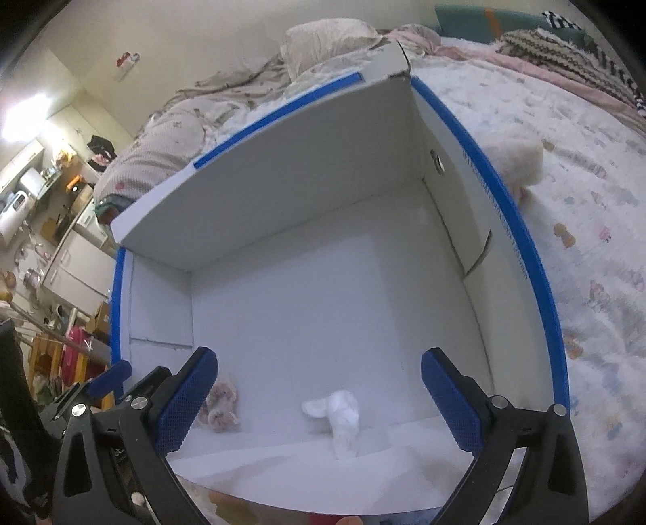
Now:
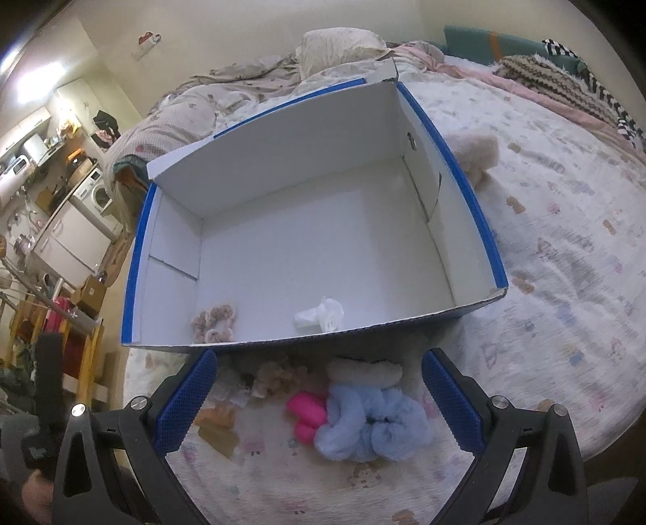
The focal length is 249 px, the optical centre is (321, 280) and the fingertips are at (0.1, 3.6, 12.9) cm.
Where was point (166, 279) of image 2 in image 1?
[155, 358]
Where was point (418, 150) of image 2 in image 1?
[448, 176]
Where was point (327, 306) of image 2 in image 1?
[340, 403]
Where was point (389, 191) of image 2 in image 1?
[409, 231]
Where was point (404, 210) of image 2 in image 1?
[430, 258]
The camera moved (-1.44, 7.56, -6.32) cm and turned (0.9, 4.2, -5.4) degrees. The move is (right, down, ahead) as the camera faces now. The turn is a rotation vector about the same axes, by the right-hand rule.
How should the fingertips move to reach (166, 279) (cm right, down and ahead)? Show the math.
Same point in image 1: (155, 358)
Lens distortion: too large to triangulate
Depth ≈ 27.5 cm
Right of the camera ≈ -19.9 cm
Down from the camera ≈ -0.1 cm
Offset = (right, down, depth) − fingertips = (-19.9, -0.1, 27.5) − (0.1, 3.6, 12.9) = (-20.0, -3.7, 14.6) cm
Would closing now pinch that exact spot? no
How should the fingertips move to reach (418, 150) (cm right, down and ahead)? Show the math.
Same point in image 1: (448, 176)
Lens distortion: too large to triangulate
Depth ≈ 22.7 cm
Right of the camera ≈ 10.5 cm
Down from the camera ≈ -14.0 cm
Offset = (right, down, depth) − fingertips = (10.5, -14.0, 22.7) − (0.1, 3.6, 12.9) = (10.4, -17.6, 9.8) cm
Would closing now pinch that exact spot? no
